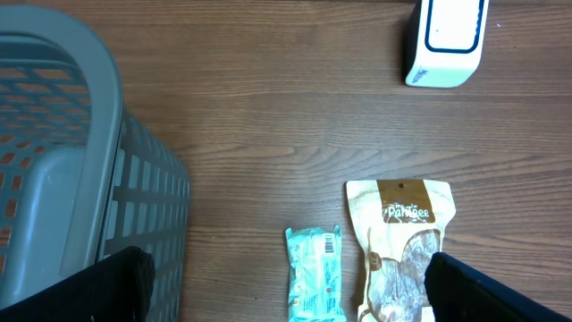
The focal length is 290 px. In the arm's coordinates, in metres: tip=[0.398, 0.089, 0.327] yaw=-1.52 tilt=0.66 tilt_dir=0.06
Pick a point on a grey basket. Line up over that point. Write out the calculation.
Grey basket: at (94, 179)
Where the gripper would land: (287, 231)
Gap right in the picture ≈ -0.101 m
Gap up in the picture ≈ 0.035 m
Picture right, in the arm's axes = (cos(yaw), sin(yaw)) = (cos(-1.52), sin(-1.52)) = (0.051, -0.999)
Picture up, in the arm's axes = (-sin(yaw), cos(yaw)) = (0.999, 0.051)
Move = gap right × picture right + gap up × picture up = -0.101 × (0.051, -0.999) + 0.035 × (0.999, 0.051) = (0.030, 0.103) m
Goal = tip + move = (0.398, 0.089) + (0.030, 0.103) = (0.428, 0.192) m
Length of the move = √(0.030² + 0.103²) = 0.107 m
Lined up to begin with (within 0.02 m)? 0.107 ≥ 0.02, so no
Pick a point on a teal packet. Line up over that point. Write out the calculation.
Teal packet: at (315, 244)
Where the gripper would land: (287, 231)
Gap right in the picture ≈ 0.037 m
Gap up in the picture ≈ -0.016 m
Picture right, in the arm's axes = (cos(yaw), sin(yaw)) = (cos(-1.52), sin(-1.52)) = (0.051, -0.999)
Picture up, in the arm's axes = (-sin(yaw), cos(yaw)) = (0.999, 0.051)
Move = gap right × picture right + gap up × picture up = 0.037 × (0.051, -0.999) + (-0.016) × (0.999, 0.051) = (-0.014, -0.038) m
Goal = tip + move = (0.398, 0.089) + (-0.014, -0.038) = (0.384, 0.051) m
Length of the move = √((-0.014)² + (-0.038)²) = 0.040 m
Lined up to begin with (within 0.02 m)? 0.040 ≥ 0.02, so no
